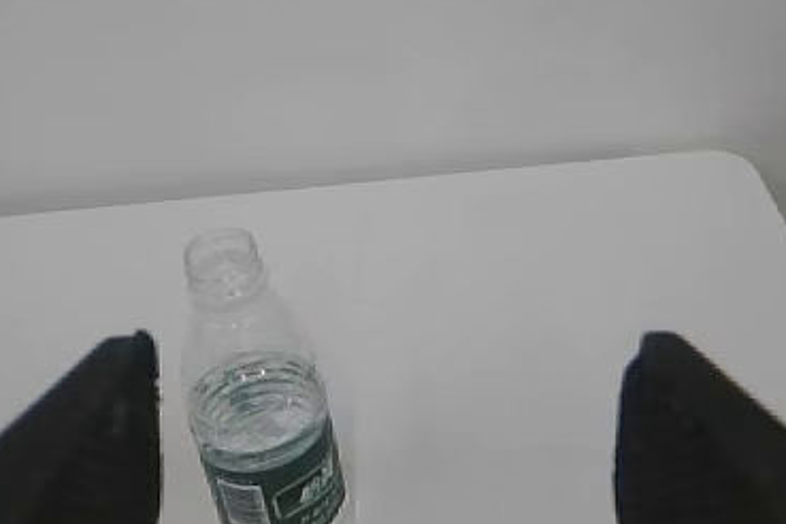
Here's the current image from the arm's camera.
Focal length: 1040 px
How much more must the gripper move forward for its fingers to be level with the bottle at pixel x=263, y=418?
about 24.8 cm
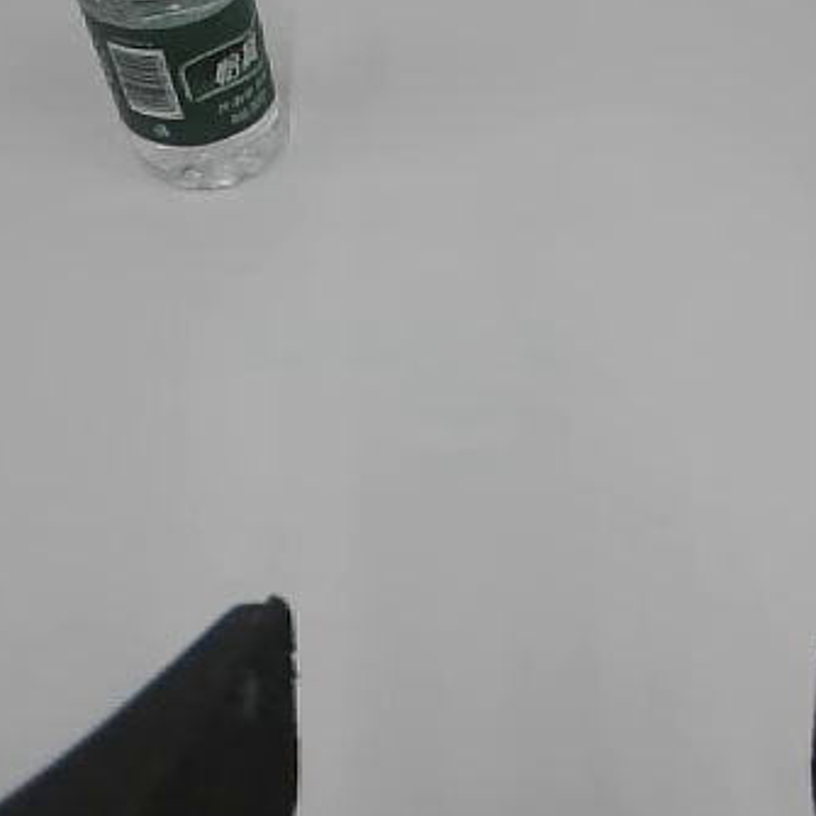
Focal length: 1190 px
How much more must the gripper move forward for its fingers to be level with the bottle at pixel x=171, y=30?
about 32.5 cm
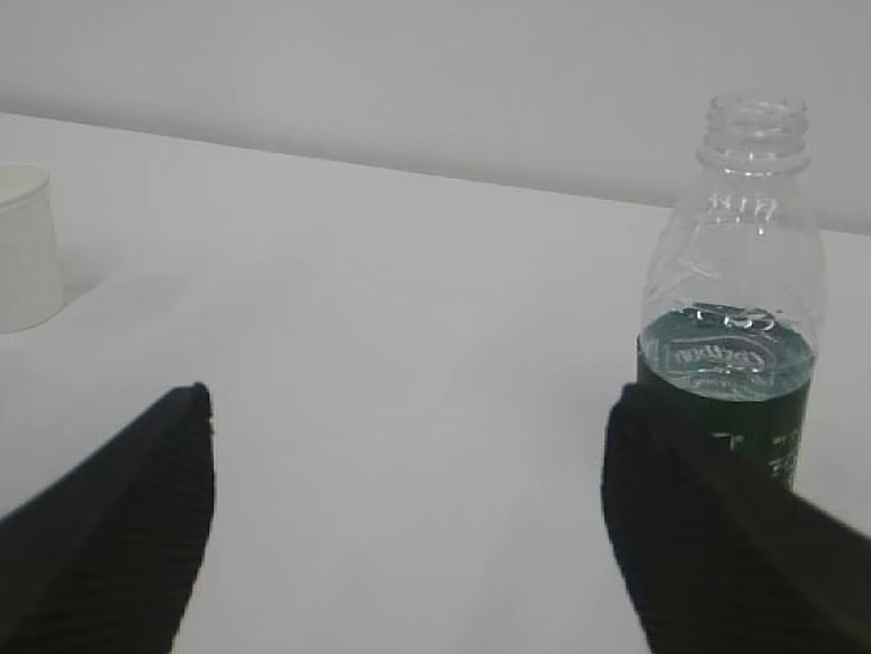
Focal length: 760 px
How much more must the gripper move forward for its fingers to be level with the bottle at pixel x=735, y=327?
about 11.3 cm
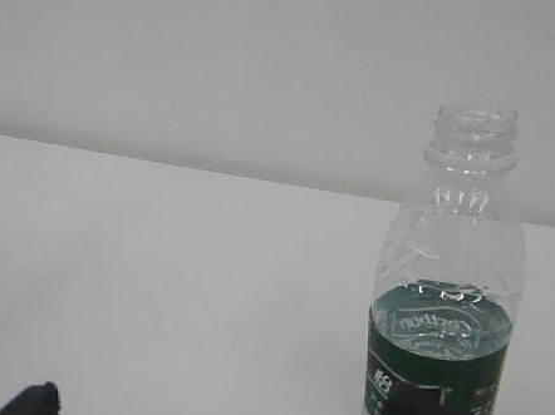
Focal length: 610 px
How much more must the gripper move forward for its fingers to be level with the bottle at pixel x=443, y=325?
about 11.2 cm
